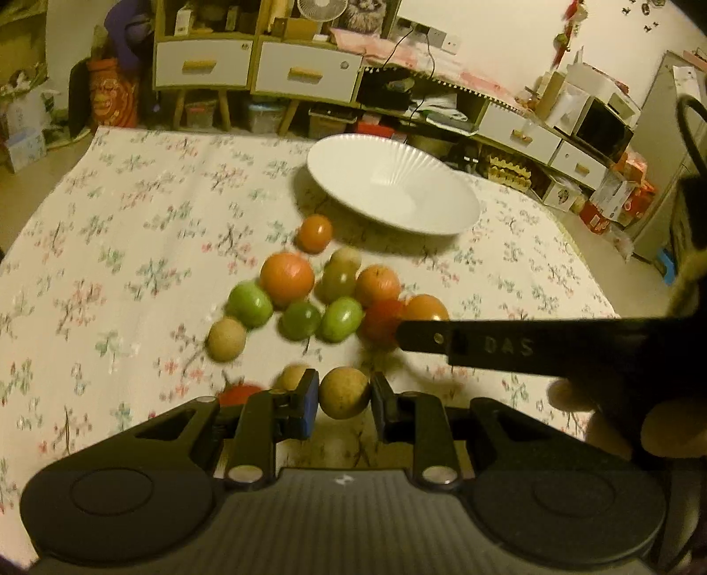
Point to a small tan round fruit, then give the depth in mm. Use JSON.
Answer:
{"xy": [344, 393], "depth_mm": 131}

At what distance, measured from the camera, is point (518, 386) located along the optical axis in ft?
0.813

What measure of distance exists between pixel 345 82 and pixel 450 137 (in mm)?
519

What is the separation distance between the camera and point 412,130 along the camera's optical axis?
3.889 feet

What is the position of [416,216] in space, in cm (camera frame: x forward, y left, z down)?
(36.4, -8.3, -10.0)

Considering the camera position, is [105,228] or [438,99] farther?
[438,99]

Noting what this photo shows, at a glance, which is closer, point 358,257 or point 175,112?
point 358,257

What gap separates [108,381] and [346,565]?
21.0 centimetres

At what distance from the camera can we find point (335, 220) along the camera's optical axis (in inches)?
13.14

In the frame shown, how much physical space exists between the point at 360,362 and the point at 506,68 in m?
1.671

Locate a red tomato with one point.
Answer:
(239, 393)

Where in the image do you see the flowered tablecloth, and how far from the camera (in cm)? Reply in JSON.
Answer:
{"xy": [132, 247], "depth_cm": 24.8}

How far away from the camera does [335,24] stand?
965mm

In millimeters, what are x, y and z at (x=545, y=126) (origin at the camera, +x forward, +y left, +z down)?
(1139, -920, -806)

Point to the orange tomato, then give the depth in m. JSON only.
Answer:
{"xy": [424, 308], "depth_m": 0.215}

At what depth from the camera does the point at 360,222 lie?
339 millimetres

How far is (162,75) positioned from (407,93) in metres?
0.910

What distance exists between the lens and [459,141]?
4.073 ft

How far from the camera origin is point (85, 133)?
3.034ft

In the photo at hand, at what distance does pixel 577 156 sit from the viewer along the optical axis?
1238 mm

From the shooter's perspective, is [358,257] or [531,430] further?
[358,257]
